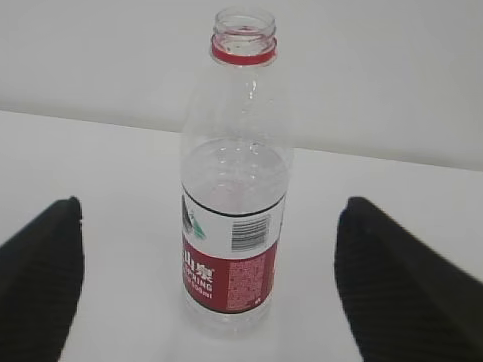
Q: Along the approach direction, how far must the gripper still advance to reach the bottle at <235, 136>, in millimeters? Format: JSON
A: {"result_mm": 122}
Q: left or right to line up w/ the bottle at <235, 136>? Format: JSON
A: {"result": "right"}
